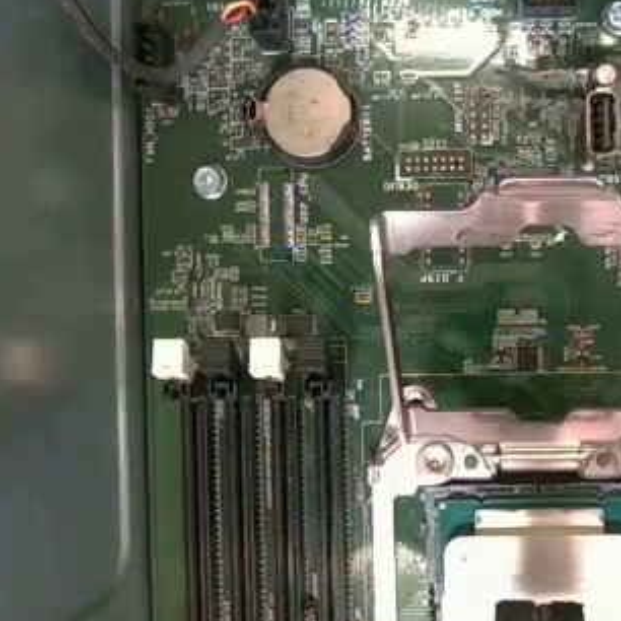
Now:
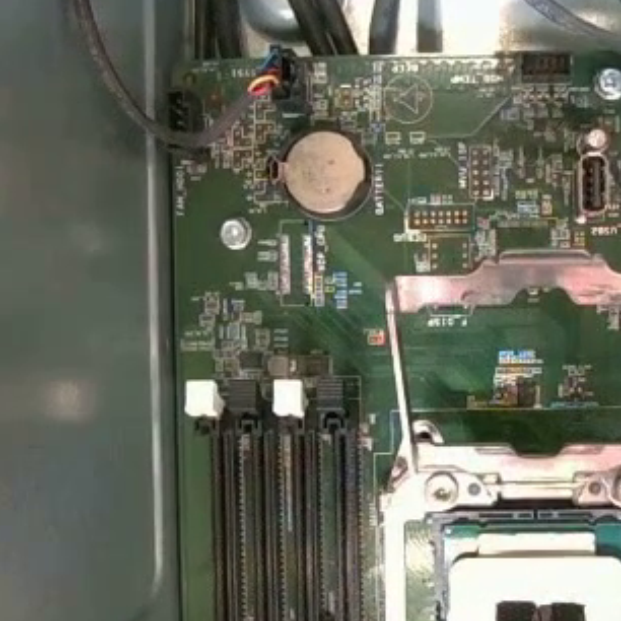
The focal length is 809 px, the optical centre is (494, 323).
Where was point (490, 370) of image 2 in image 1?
[488, 331]
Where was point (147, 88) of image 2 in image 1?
[112, 21]
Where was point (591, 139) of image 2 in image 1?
[600, 73]
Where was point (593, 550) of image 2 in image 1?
[601, 528]
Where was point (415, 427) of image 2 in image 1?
[405, 392]
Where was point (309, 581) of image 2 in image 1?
[290, 562]
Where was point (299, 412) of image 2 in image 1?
[278, 374]
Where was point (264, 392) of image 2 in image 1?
[240, 353]
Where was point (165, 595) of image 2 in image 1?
[132, 577]
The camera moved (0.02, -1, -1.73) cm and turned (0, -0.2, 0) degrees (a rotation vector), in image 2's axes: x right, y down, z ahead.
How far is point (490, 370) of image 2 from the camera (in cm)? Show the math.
In image 1: (488, 331)
Lens distortion: small
Corrected for the turn = (488, 331) rotated by (0, 0.2, 0) degrees = (491, 331)
Shift in y = 331 - 370 = -39 px
Pixels from centre = 331 - 323 = 8 px
Depth = (focal length × move down - pixels from centre × move ahead) / shift = (809 × (-1) - 8 × (-1.73)) / (-39) = (-809 - (-13.84)) / (-39) = -795.16 / (-39) = 20.4 cm
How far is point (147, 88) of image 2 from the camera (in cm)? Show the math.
In image 1: (112, 21)
Lens distortion: small
Corrected for the turn = (112, 21) rotated by (0, 0.2, 0) degrees = (115, 21)
Shift in y = 21 - 88 = -67 px
Pixels from centre = 21 - 323 = -302 px
Depth = (focal length × move down - pixels from centre × move ahead) / shift = (809 × (-1) - (-302) × (-1.73)) / (-67) = (-809 - 522.46) / (-67) = -1331.46 / (-67) = 19.9 cm
